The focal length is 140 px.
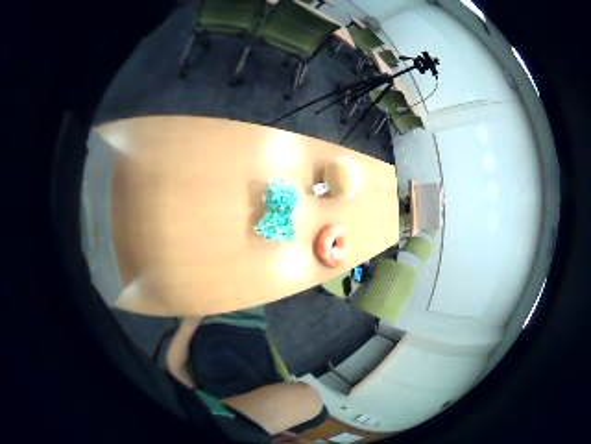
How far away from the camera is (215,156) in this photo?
0.838 ft

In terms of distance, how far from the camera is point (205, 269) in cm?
24.7

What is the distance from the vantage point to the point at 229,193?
0.28m

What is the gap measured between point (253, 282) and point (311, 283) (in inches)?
7.06

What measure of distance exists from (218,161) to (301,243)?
0.29 meters

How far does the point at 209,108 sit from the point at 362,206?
119.3 centimetres

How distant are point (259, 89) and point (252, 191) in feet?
4.03

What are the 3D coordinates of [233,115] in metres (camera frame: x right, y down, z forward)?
(-0.495, -0.733, 0.837)

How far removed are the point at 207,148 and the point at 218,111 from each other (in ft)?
2.95

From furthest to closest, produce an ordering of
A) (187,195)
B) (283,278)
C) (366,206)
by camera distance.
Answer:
1. (366,206)
2. (283,278)
3. (187,195)

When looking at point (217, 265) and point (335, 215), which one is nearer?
point (217, 265)

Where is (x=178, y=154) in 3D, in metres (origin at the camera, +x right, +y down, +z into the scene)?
(-0.249, -0.121, 0.210)

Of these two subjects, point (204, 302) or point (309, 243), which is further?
point (309, 243)

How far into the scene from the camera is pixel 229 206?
0.28 meters

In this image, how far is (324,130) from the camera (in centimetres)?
130.3

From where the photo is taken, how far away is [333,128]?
1377 mm

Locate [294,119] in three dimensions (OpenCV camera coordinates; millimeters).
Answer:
(-50, -860, 1117)

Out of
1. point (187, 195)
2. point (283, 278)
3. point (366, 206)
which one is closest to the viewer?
point (187, 195)

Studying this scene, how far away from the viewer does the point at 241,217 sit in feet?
0.95

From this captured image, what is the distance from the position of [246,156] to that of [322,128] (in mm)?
1293

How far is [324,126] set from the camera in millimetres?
1303

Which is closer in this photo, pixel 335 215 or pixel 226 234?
pixel 226 234

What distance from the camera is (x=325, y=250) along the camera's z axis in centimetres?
38.1
